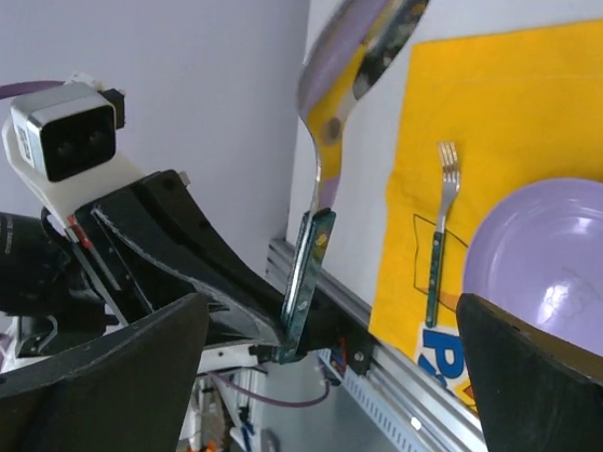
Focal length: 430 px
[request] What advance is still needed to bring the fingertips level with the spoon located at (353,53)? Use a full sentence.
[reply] The forward offset of the spoon located at (353,53) from the gripper's fingertips along the tool axis is 3.7 cm.
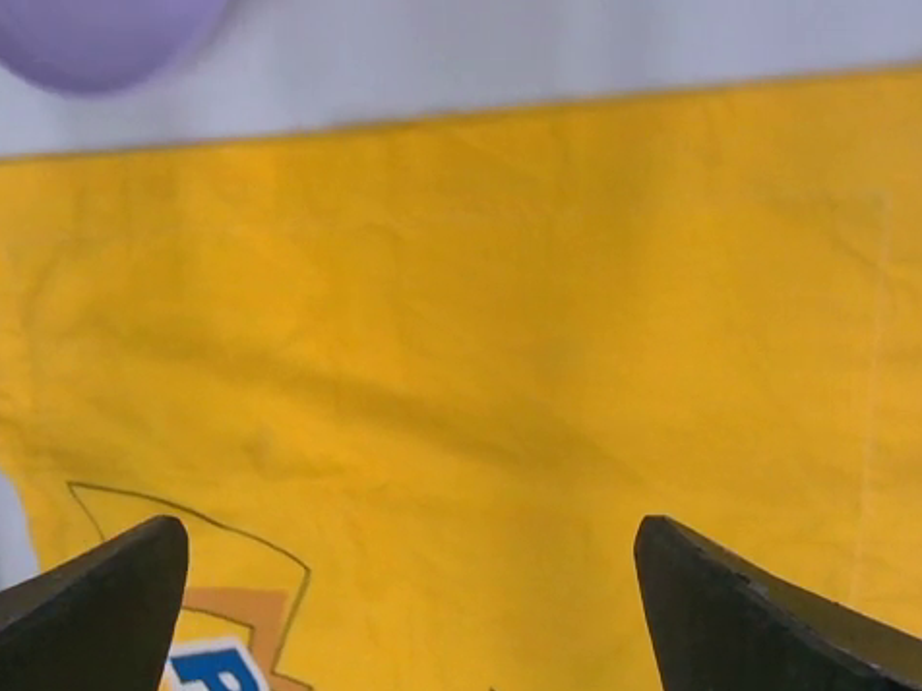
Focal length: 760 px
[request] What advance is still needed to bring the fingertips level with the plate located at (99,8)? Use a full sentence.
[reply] The forward offset of the plate located at (99,8) from the gripper's fingertips along the tool axis is 31.9 cm.
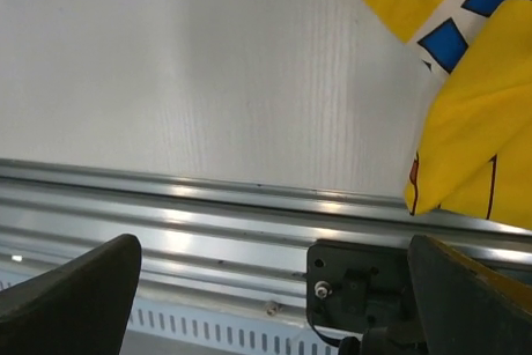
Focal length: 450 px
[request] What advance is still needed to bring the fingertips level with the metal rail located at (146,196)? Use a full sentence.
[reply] The forward offset of the metal rail located at (146,196) from the gripper's fingertips along the tool axis is 14.7 cm.
